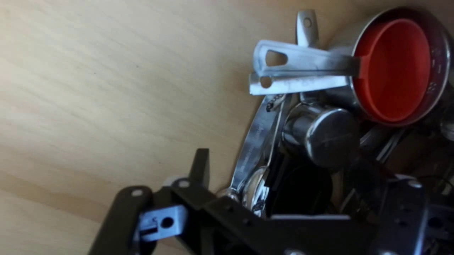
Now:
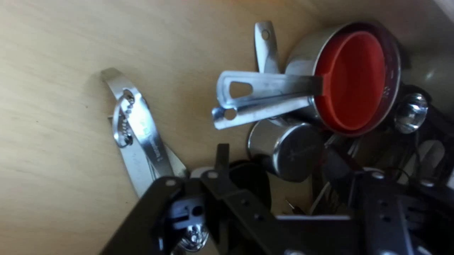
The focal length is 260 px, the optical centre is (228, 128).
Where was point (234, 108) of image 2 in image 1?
[270, 77]
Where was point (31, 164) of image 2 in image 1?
[85, 111]
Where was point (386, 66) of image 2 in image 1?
[432, 59]
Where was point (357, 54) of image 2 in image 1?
[401, 45]
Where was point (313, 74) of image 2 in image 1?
[352, 55]
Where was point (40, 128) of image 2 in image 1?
[97, 80]
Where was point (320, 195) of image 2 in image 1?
[350, 191]
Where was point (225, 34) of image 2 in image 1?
[269, 16]
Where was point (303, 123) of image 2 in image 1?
[340, 109]
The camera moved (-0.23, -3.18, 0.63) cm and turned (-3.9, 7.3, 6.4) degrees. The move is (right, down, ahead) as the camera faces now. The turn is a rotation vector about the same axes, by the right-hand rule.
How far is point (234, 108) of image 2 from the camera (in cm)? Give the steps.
Match in image 1: (270, 77)
Lens distortion: small
With the camera's turn undone = (270, 77) rotated by (3.9, -7.3, -6.4) degrees = (230, 56)
Shift in y = 56 − 108 = -52 px
Pixels from centre = 56 − 128 = -72 px
Depth = (focal length × move down − pixels from centre × move ahead) ÷ shift = (260 × (-3.18) − (-72) × 0.63) ÷ (-52) = (-826.8 − (-45.36)) ÷ (-52) = -781.44 ÷ (-52) = 15.0 cm
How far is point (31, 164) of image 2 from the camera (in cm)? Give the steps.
Match in image 1: (85, 111)
Lens distortion: small
With the camera's turn undone = (85, 111) rotated by (3.9, -7.3, -6.4) degrees = (35, 110)
Shift in y = 110 − 164 = -54 px
Pixels from centre = 110 − 128 = -18 px
Depth = (focal length × move down − pixels from centre × move ahead) ÷ shift = (260 × (-3.18) − (-18) × 0.63) ÷ (-54) = (-826.8 − (-11.34)) ÷ (-54) = -815.46 ÷ (-54) = 15.1 cm
